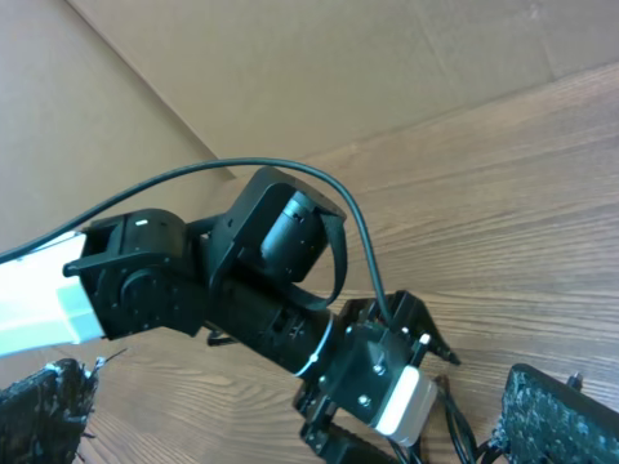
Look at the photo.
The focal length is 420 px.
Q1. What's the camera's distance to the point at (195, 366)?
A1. 73.8 centimetres

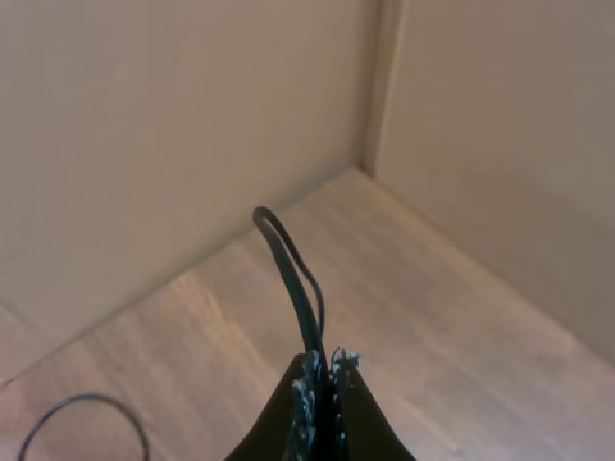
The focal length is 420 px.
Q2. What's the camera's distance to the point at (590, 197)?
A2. 48.5 centimetres

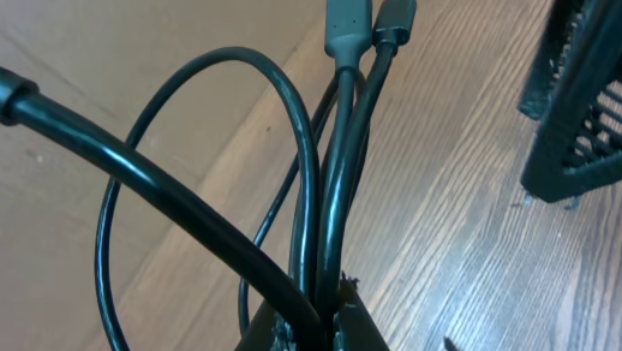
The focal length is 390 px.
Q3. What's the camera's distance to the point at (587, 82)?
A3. 11.5 centimetres

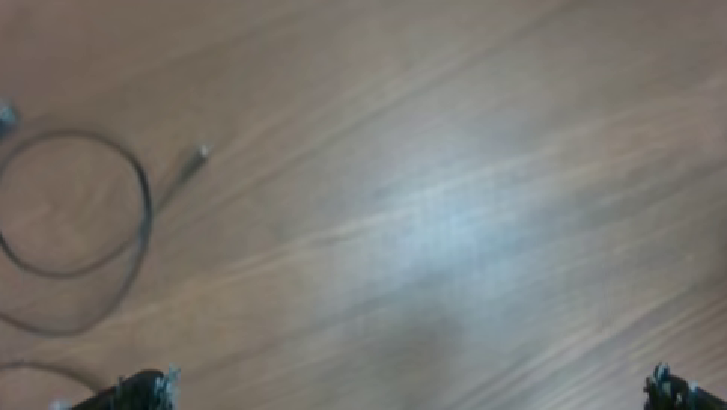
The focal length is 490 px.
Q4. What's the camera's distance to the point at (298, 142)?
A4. 46.5 centimetres

